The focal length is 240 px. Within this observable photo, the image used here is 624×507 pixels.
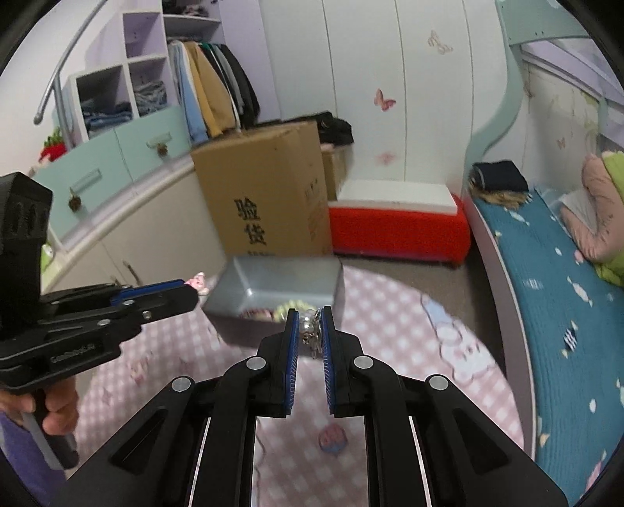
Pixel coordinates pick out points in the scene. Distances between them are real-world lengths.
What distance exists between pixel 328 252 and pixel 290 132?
69.4 cm

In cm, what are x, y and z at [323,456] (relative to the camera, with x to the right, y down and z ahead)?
(1.4, 18.0, 16.6)

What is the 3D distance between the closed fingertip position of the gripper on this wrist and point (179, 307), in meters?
0.085

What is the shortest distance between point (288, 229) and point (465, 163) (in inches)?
44.32

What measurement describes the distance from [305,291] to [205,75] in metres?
1.146

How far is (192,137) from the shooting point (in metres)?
0.923

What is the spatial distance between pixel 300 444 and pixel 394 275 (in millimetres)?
1240

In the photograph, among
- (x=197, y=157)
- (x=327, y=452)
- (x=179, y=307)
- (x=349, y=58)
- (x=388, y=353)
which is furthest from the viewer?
(x=349, y=58)

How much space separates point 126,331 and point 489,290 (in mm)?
1489

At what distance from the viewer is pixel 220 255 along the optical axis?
1159 mm

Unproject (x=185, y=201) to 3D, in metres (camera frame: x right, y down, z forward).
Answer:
(-0.509, -0.242, 0.897)

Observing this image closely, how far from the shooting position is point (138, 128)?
2.202ft

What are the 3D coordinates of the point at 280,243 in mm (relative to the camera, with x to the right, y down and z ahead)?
(-116, -66, 1010)

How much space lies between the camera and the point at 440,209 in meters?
1.090

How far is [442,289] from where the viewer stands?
1162mm

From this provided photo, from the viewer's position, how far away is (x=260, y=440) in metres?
0.185

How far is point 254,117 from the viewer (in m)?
1.211

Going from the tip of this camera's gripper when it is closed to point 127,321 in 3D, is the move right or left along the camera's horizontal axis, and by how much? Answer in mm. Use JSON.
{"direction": "left", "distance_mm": 90}

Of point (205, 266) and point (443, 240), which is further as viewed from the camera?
point (443, 240)

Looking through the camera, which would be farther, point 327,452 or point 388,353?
point 388,353

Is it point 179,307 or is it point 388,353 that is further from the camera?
point 388,353

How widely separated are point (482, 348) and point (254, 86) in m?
1.566

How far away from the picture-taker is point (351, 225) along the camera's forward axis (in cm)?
126.5

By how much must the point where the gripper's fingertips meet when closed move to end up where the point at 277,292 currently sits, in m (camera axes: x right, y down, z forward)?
(-0.045, 0.010, 0.209)

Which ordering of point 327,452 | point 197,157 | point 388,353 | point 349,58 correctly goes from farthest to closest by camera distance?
point 349,58 > point 197,157 > point 388,353 > point 327,452

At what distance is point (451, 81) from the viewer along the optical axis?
0.865m

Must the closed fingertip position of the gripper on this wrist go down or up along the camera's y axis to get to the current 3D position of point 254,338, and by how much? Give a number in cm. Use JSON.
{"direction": "down", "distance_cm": 5.1}
